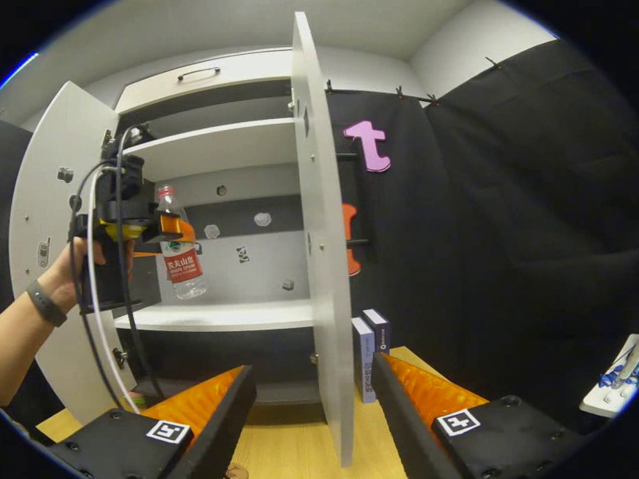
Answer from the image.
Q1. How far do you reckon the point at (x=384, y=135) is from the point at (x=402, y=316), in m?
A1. 0.906 m

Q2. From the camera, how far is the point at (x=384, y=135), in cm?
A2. 103.3 cm

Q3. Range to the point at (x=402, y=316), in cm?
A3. 96.3 cm

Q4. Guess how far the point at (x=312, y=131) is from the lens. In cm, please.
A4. 23.3 cm

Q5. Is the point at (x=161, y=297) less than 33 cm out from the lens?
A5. no

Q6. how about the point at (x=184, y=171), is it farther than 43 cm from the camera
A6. yes

